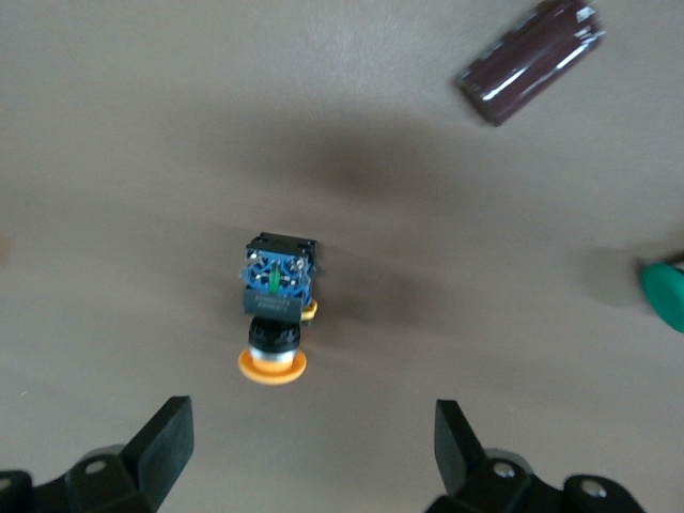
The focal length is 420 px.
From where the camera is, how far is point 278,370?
232 millimetres

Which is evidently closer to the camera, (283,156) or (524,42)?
(524,42)

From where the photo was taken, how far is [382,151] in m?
0.21

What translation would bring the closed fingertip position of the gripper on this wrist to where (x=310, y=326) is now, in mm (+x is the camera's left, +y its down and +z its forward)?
(10, -18, 89)

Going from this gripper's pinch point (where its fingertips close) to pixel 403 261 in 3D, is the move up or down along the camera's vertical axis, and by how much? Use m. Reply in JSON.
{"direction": "up", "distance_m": 0.058}

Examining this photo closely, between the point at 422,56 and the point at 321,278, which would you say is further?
the point at 321,278

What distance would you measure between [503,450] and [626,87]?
0.22m

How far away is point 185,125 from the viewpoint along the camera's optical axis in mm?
214

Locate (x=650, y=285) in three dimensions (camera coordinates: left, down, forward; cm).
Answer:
(-16.1, 1.5, 21.6)

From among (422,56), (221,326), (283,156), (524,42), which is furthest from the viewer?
(221,326)

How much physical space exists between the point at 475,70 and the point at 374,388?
7.48 inches

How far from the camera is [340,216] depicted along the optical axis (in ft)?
0.74

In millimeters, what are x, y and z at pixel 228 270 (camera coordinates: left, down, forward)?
(69, 8, 244)

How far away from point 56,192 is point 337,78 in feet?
0.57

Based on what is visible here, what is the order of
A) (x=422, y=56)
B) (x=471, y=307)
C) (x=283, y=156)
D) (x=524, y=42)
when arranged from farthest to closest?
(x=471, y=307) → (x=283, y=156) → (x=422, y=56) → (x=524, y=42)

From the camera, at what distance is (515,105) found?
0.586 ft

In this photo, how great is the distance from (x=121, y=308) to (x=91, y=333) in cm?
3.2

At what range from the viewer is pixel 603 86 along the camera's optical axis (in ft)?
0.62

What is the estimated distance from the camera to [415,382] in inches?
10.22

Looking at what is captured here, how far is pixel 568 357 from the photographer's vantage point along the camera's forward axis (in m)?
0.24

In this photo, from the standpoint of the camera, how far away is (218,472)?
1.003 feet

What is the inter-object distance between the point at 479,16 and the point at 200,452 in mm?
322

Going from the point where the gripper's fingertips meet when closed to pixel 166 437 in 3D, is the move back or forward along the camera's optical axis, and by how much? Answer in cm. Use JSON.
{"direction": "back", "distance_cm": 3.6}

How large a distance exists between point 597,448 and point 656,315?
0.10 metres

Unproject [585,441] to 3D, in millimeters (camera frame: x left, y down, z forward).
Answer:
(-155, 119, 265)

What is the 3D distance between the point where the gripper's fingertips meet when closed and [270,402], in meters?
0.12

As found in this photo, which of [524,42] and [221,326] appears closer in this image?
[524,42]
